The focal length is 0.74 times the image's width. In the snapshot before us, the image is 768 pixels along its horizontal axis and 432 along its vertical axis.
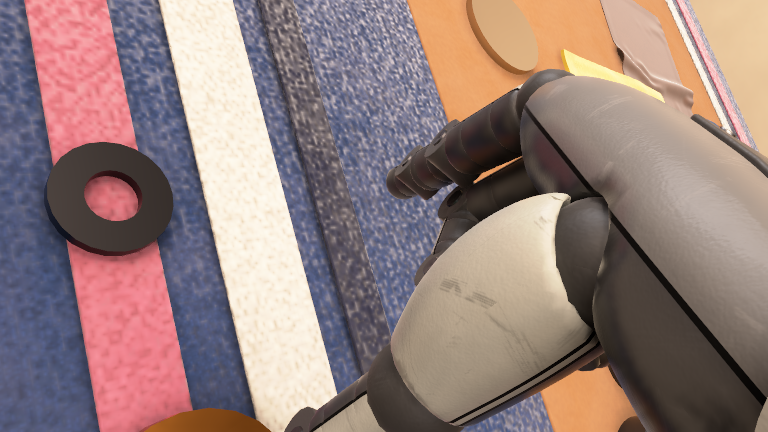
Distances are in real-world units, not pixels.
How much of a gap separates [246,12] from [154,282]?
0.199 metres

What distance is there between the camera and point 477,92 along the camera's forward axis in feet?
1.705

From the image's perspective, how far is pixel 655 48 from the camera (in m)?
0.878

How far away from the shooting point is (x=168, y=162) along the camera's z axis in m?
0.307

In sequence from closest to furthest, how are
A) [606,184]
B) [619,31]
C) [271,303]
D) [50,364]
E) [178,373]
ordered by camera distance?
1. [606,184]
2. [50,364]
3. [178,373]
4. [271,303]
5. [619,31]

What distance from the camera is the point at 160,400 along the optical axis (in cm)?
25.8

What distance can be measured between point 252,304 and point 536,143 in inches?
9.25

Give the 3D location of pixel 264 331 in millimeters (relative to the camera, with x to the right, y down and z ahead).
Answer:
(-63, 61, 302)

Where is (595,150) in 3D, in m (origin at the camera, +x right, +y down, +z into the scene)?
(0.031, -0.009, 0.082)

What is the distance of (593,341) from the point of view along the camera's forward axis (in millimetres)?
76

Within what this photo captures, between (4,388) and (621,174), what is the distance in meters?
0.250

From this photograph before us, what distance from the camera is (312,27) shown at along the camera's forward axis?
0.416 m

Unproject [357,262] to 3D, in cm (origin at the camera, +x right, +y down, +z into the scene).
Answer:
(-1.7, 2.9, 35.8)

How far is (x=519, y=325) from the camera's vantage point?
0.251 ft

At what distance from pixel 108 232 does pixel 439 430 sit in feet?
0.722

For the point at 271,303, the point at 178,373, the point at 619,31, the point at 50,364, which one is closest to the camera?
the point at 50,364

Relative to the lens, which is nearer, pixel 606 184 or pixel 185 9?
pixel 606 184

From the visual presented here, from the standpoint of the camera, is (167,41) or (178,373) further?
(167,41)

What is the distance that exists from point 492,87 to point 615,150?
1.568ft

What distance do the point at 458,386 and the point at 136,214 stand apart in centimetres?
23.2

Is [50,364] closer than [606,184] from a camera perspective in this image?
No

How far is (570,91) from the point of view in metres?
0.099

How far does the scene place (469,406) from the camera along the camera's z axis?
0.281ft
